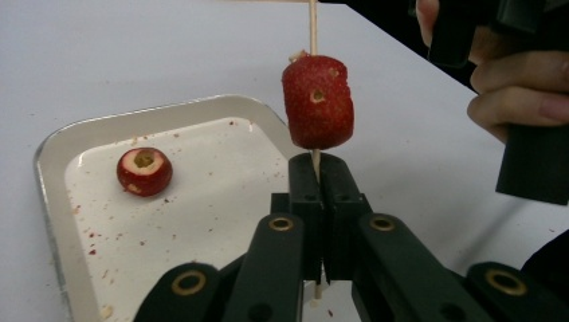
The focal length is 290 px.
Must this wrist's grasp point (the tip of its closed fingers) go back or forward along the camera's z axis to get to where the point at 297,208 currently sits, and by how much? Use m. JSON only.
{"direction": "back", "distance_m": 0.040}

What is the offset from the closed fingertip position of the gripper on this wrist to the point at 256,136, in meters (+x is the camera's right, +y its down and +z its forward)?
(-0.032, -0.027, 0.116)

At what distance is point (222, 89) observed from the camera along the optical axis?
267 millimetres

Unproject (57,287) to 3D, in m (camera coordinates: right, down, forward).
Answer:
(-0.104, 0.058, 0.132)

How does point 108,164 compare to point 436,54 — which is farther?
point 108,164

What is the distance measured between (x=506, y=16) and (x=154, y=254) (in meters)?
0.199

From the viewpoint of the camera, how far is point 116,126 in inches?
7.46

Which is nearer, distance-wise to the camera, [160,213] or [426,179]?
[160,213]

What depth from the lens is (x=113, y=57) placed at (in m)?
0.261

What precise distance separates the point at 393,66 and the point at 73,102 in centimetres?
36.9

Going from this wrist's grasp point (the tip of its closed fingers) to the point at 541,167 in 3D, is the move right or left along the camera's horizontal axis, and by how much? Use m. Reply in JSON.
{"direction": "right", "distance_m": 0.096}

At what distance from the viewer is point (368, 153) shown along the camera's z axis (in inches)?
9.98

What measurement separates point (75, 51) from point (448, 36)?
0.954ft

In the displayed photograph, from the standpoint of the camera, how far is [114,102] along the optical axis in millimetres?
222

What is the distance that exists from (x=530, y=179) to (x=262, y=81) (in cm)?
23.0

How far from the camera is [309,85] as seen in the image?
0.077 metres

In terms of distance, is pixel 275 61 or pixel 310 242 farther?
pixel 275 61

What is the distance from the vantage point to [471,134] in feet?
1.041

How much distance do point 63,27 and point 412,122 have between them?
14.09 inches

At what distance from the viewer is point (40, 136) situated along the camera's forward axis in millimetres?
186

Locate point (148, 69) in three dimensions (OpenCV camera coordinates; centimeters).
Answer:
(-12.3, -8.3, 26.1)

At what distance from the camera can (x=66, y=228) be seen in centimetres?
14.4

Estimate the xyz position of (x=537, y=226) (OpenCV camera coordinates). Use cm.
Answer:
(20.8, 5.3, 23.8)

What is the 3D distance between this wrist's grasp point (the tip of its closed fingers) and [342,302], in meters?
0.086

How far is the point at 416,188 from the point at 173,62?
24.8cm

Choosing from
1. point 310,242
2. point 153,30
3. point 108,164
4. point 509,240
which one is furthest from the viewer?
point 153,30

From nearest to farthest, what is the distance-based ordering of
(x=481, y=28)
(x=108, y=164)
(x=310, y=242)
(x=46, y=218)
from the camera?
(x=310, y=242) < (x=46, y=218) < (x=481, y=28) < (x=108, y=164)
